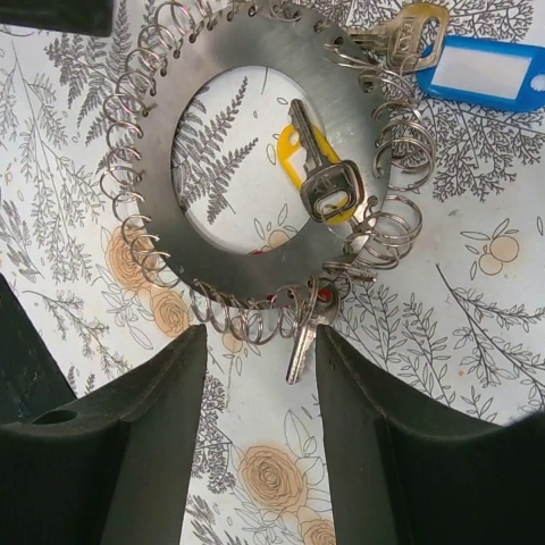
fingertip-to-small key at x=325, y=312 distance: 65 millimeters
TCP advance needed to reach the yellow-tagged key at x=287, y=150: 86 millimeters
